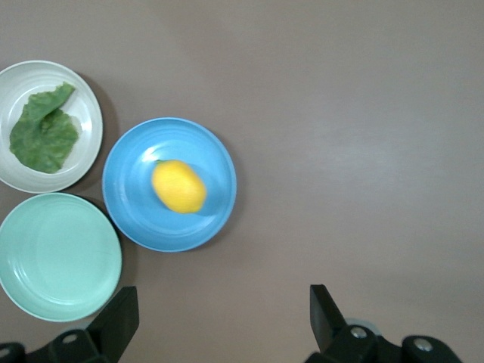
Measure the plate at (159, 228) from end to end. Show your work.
Real size ≈ 19.5 cm
Edge pixels: (169, 117), (169, 251)
Size in pixels = 251 − 117 = 134 px
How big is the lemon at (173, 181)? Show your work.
Real size ≈ 8.5 cm
Edge pixels: (156, 162), (199, 209)
Size in pixels = √((199 − 156)² + (209 − 162)²) = 64 px
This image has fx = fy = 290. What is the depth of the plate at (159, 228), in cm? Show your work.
Distance from the camera = focal length × real size ÷ size in pixels = 290 × 19.5 ÷ 134 = 42.2 cm
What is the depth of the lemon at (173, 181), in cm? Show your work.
Distance from the camera = focal length × real size ÷ size in pixels = 290 × 8.5 ÷ 64 = 38.5 cm
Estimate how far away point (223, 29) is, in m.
0.433
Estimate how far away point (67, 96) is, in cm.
43.3
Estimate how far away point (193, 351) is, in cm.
45.6
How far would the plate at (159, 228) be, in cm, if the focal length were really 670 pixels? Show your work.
Distance from the camera = focal length × real size ÷ size in pixels = 670 × 19.5 ÷ 134 = 97.5 cm
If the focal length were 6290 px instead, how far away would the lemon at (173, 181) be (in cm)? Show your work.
Distance from the camera = focal length × real size ÷ size in pixels = 6290 × 8.5 ÷ 64 = 835.4 cm
